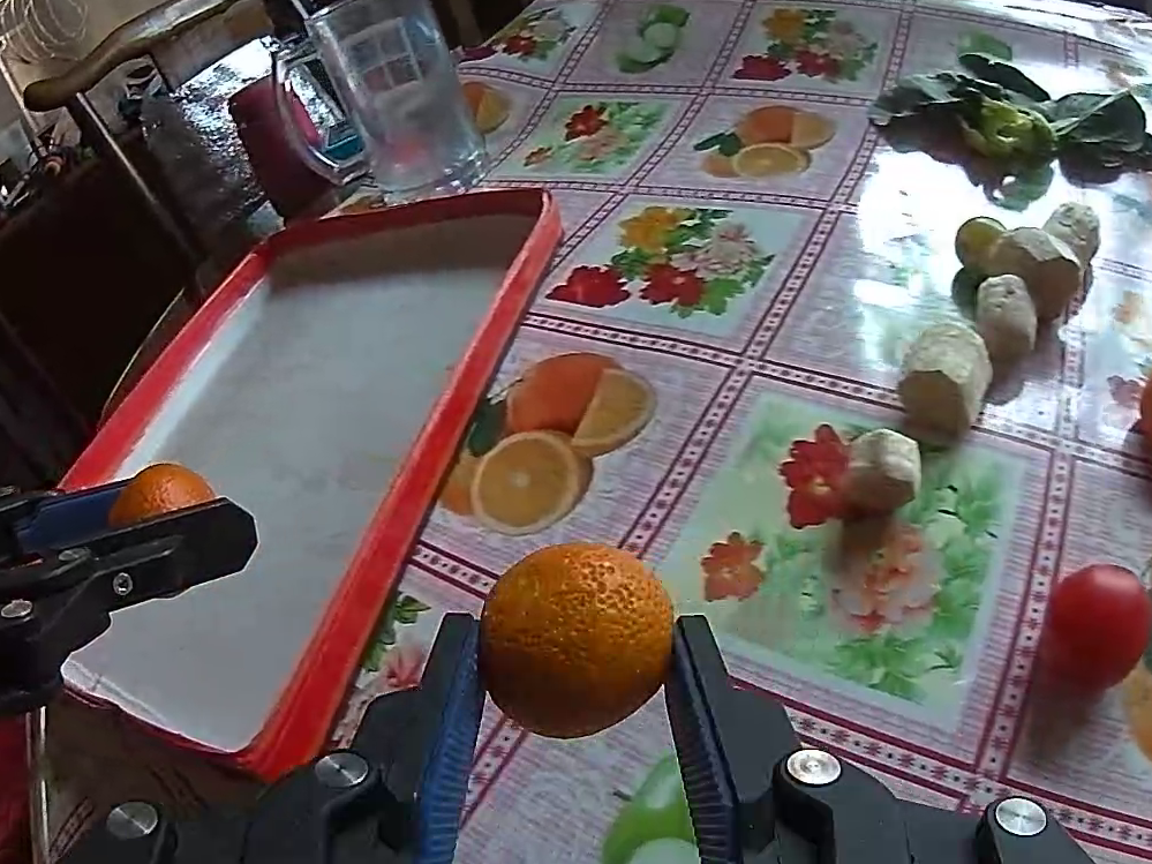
**Which is closer: the red tomato at [1099, 623], the orange at [580, 617]? Return JSON.**
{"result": "orange"}

**Grasp planning: width of the orange at [580, 617]? Report lengths in centimeters. Return JSON.**
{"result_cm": 3.0}

**Give me the range from the camera to the tray at [323, 383]. Report lengths in centimeters. Return JSON.**
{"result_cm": 33.2}

